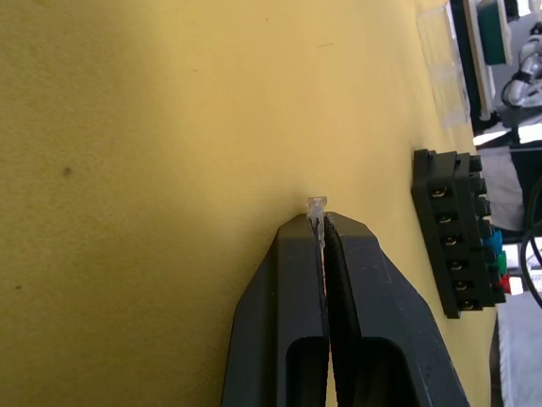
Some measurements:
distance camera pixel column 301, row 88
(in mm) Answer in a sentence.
Along the camera's viewing axis, pixel column 301, row 88 is 120 millimetres out.
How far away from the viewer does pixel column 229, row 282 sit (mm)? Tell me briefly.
The camera depth at pixel column 229, row 282 is 82 millimetres.
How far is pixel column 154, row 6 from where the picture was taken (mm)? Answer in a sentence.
Looking through the camera, pixel column 154, row 6 is about 78 millimetres away.
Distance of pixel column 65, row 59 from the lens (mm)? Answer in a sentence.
Pixel column 65, row 59 has a depth from the camera of 63 millimetres.
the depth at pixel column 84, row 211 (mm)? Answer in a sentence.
Measured from the camera, pixel column 84, row 211 is 62 millimetres away.
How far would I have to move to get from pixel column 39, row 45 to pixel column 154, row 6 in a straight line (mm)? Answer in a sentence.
Pixel column 39, row 45 and pixel column 154, row 6 are 27 millimetres apart.
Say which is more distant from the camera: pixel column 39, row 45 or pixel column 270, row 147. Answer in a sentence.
In terms of distance to the camera, between pixel column 39, row 45 and pixel column 270, row 147 the larger belongs to pixel column 270, row 147.
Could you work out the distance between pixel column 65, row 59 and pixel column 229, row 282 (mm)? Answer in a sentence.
The distance from pixel column 65, row 59 to pixel column 229, row 282 is 53 millimetres.
